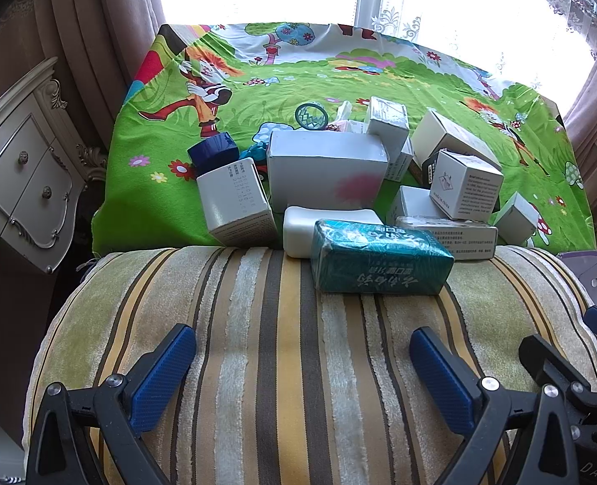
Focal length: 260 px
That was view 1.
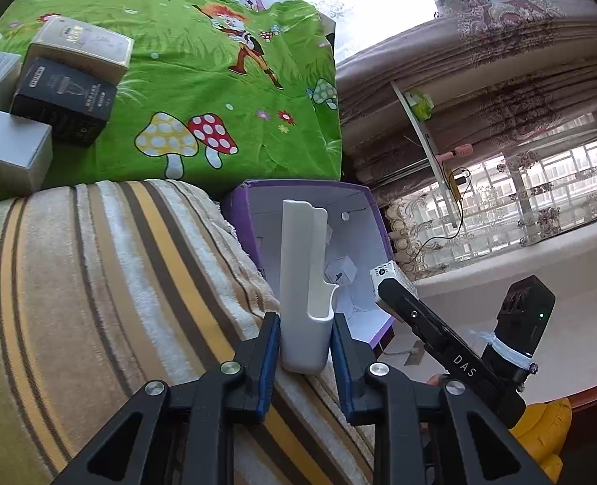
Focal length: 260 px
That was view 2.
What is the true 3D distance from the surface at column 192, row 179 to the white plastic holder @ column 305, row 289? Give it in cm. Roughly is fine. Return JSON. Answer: {"estimate_cm": 18}
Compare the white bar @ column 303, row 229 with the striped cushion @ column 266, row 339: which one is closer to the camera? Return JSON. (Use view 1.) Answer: {"estimate": "striped cushion"}
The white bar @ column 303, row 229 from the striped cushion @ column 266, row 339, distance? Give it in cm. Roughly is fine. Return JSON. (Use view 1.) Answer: {"estimate_cm": 7}
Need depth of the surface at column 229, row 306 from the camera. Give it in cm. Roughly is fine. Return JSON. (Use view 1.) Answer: {"estimate_cm": 12}
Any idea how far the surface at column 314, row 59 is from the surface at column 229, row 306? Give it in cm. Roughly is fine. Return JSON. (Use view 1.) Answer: {"estimate_cm": 57}
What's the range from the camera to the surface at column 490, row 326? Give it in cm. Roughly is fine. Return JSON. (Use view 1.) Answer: {"estimate_cm": 10}
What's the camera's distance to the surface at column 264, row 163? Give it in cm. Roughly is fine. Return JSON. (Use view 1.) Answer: {"estimate_cm": 24}
